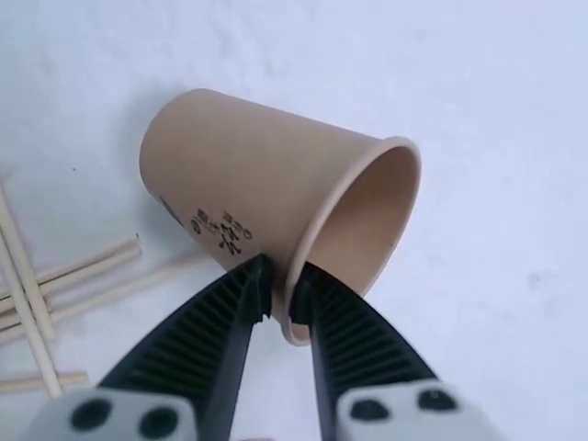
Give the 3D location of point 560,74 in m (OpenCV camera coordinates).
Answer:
(0.115, -0.065, 0.185)

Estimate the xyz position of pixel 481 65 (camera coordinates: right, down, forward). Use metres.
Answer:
(0.078, -0.068, 0.182)

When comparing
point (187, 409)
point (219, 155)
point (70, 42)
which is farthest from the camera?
point (70, 42)

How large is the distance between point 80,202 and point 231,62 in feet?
0.300

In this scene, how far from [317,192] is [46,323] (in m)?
0.155

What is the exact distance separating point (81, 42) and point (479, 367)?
9.52 inches

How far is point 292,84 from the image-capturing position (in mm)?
180

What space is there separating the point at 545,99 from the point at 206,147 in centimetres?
15.1

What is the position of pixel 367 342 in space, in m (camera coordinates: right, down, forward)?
(0.015, 0.029, 0.097)

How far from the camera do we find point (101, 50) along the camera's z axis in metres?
0.176

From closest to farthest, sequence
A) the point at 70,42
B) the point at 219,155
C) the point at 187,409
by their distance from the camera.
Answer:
the point at 187,409, the point at 219,155, the point at 70,42

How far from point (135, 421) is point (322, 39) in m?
0.159

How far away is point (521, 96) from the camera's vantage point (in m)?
0.185

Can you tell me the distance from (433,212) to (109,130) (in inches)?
5.88

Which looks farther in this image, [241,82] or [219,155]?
[241,82]

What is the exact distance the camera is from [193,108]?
0.158 metres

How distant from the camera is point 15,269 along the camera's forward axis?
0.619 feet

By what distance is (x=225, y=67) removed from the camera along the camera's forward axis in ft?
0.585

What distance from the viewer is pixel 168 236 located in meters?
0.189

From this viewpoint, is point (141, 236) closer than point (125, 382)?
No

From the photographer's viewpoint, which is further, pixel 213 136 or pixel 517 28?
pixel 517 28

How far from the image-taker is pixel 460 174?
0.189 metres

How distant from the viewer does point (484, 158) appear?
0.189 metres
